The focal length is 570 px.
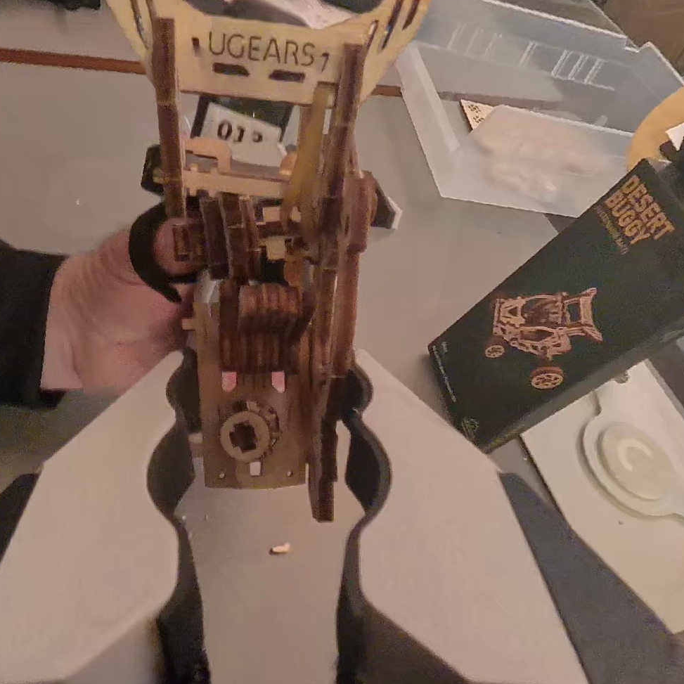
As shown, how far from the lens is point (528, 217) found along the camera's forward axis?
0.63 metres

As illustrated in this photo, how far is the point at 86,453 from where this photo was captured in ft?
0.29

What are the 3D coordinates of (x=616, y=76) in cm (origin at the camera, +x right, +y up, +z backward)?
(31.1, 30.2, -76.3)

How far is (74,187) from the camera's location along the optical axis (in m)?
0.44

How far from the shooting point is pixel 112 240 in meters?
0.26

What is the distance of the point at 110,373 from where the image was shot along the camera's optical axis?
273 millimetres

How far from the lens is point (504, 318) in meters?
0.40

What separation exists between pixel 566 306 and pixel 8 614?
1.149 feet

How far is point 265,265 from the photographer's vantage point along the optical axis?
134mm

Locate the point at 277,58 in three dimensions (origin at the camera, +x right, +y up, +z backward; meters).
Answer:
(-0.013, 0.051, -0.110)

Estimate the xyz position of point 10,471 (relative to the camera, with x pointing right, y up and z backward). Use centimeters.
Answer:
(-18.6, -7.3, -28.5)

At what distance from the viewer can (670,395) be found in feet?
1.73

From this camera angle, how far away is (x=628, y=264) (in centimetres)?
33.9
